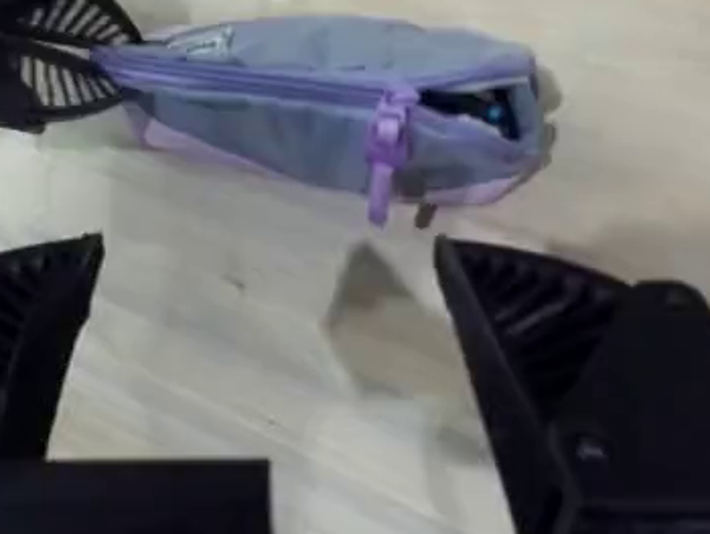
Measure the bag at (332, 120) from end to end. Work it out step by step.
Physical size ≈ 21.3 cm
Edge pixels: (132, 120), (544, 120)
Size in pixels = 544 − 132 = 412 px
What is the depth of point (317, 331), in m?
0.397
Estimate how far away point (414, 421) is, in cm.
37.5
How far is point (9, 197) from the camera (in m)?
0.476
